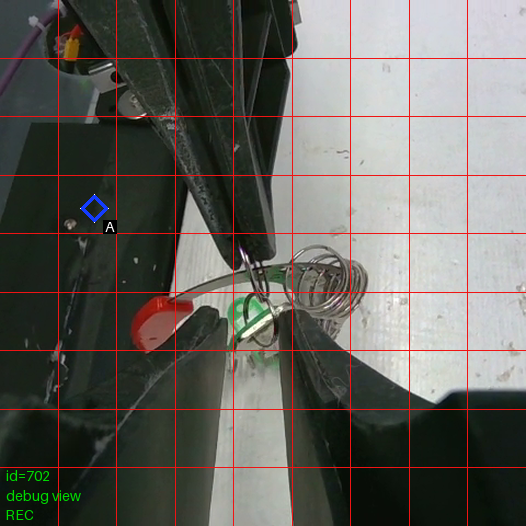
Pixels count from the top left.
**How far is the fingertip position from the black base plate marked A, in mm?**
About 234 millimetres.

